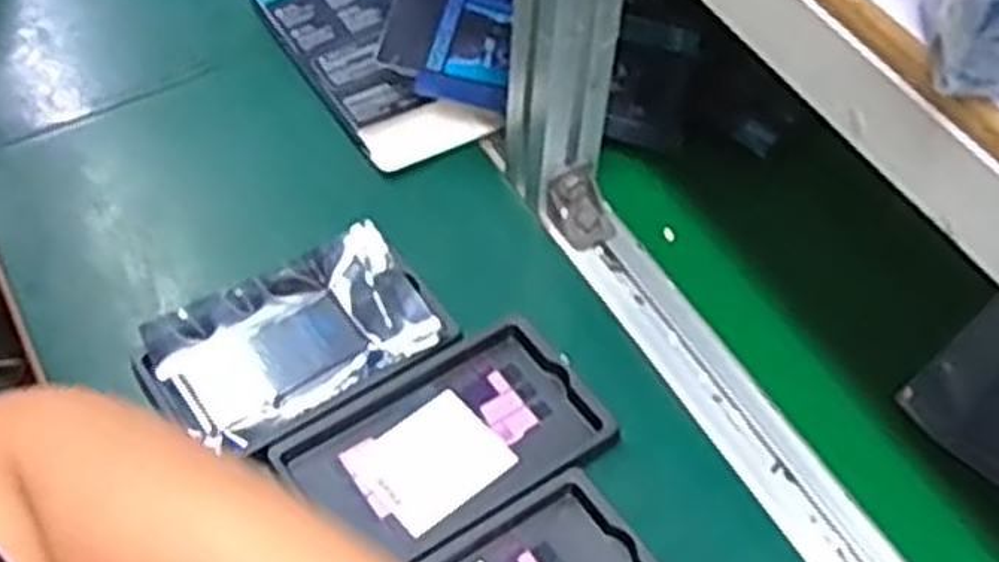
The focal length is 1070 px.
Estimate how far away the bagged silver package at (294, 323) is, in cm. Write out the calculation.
Endpoints: (157, 408), (417, 278)
Physical span ~ 15.9 cm
Apparent span = sqrt((417 - 157)**2 + (408 - 278)**2) = 291 px
Distance = focal length * physical span / apparent span = 1070 * 15.9 / 291 = 58.5 cm
